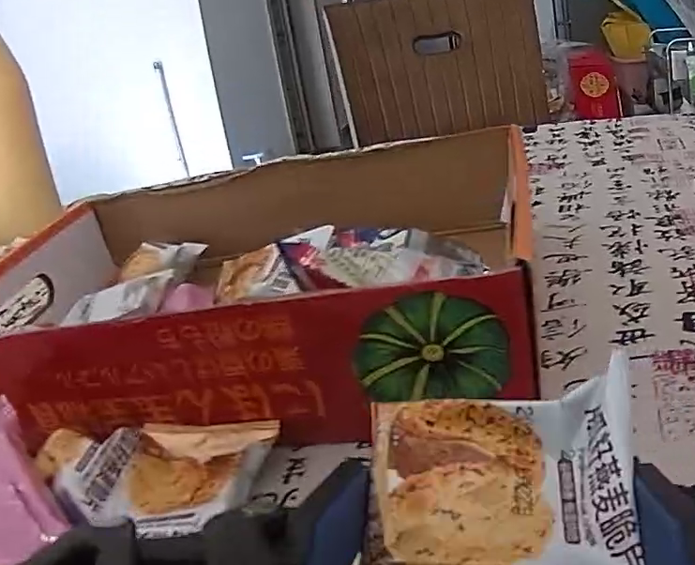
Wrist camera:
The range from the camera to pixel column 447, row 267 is 11.5 in.
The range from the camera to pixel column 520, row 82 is 48.2 in.
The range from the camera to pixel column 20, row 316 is 16.4 in.
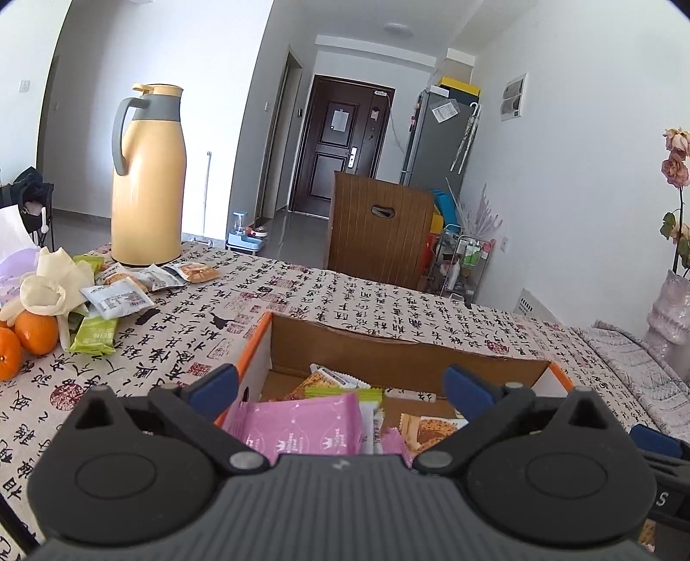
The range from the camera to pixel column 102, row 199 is 99.1 in.
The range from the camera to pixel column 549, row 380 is 11.8 in.
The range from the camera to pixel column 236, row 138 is 90.7 in.
